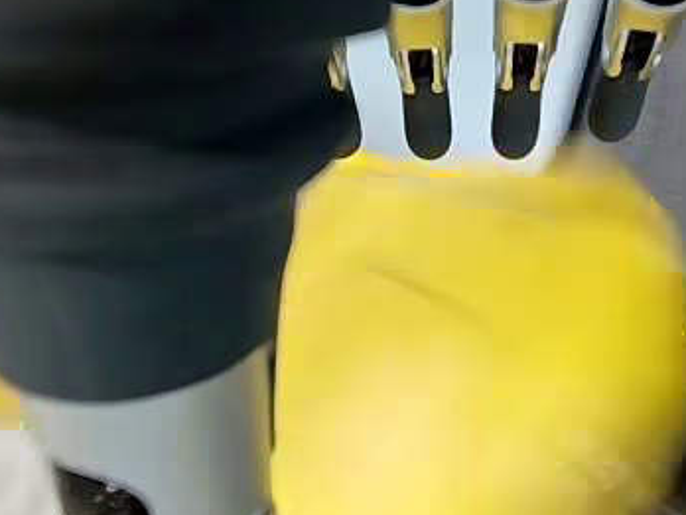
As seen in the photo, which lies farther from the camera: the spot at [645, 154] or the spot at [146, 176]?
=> spot at [645, 154]
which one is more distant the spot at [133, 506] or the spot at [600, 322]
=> spot at [600, 322]
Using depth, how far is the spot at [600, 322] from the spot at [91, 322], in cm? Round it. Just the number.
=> 21
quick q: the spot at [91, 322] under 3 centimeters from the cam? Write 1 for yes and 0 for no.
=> 0
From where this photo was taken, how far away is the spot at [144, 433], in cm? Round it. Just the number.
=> 7
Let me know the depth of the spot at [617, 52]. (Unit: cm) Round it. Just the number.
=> 14
